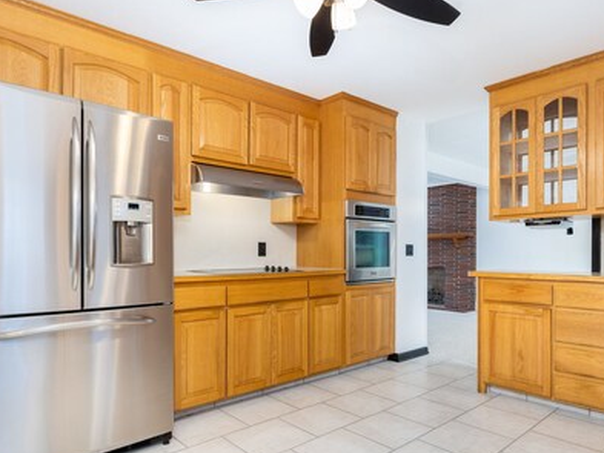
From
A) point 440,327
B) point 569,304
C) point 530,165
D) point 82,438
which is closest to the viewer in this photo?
point 82,438

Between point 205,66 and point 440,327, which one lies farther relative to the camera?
point 440,327

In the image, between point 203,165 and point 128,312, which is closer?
point 128,312

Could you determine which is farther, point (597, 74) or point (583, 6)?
point (597, 74)

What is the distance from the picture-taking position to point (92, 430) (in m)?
2.08

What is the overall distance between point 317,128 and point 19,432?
299 cm

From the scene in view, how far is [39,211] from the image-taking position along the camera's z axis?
202 cm

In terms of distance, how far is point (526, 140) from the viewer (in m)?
3.17

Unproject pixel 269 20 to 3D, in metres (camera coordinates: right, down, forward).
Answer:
(-0.18, -1.17, 2.59)

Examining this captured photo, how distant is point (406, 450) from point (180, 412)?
1.44 metres

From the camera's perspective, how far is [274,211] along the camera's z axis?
3.88m

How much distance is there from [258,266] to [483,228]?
540 centimetres

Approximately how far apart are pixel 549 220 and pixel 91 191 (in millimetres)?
3036

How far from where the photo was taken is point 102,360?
2.13 m

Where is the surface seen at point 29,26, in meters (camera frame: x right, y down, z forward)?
(-1.47, -1.07, 2.53)

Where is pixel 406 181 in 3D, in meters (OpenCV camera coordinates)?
(1.06, -0.43, 4.28)

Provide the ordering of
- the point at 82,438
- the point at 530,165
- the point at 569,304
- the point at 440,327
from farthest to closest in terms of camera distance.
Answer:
the point at 440,327 > the point at 530,165 > the point at 569,304 > the point at 82,438

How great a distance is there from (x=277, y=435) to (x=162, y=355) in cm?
80

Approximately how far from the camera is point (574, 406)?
2630 mm

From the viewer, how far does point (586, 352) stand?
2554 mm

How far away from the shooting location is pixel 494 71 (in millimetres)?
3138

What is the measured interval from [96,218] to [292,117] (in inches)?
78.7

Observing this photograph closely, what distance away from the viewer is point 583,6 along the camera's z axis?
7.66 ft
